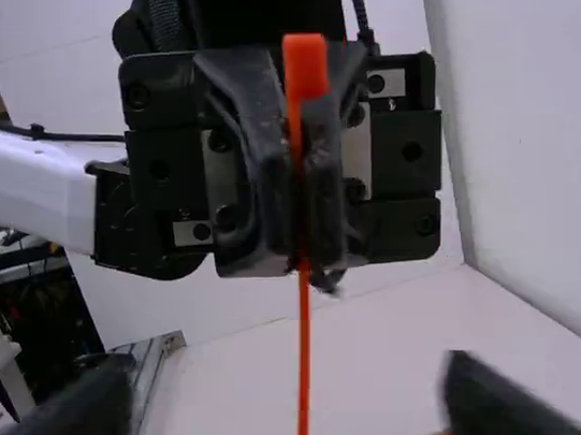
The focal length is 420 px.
As for the point at (164,184) and the point at (209,77), the farther away is the point at (164,184).
From where the picture was taken, the point at (159,43) is about 0.196 m away.
Looking through the camera, the point at (267,105) is about 0.083 m away.
Going straight from the point at (267,105) to the point at (209,77) covers 0.034 m.
